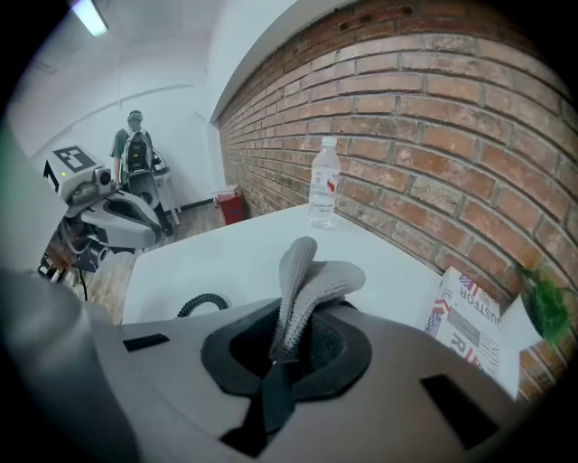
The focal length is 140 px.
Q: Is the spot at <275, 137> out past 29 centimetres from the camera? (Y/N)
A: Y
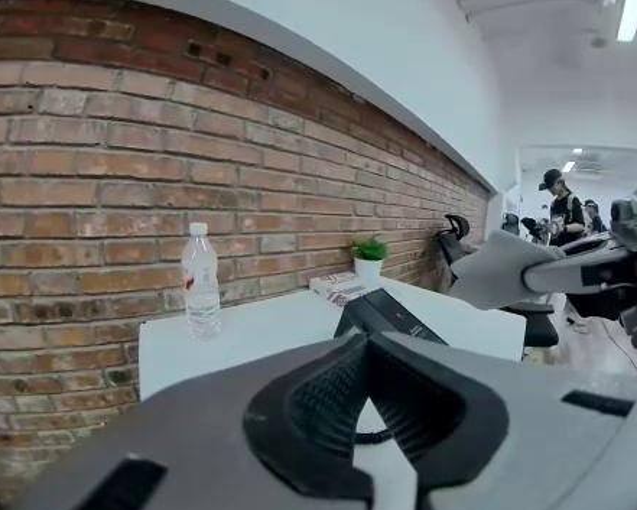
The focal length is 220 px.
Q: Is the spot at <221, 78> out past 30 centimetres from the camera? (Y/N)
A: Y
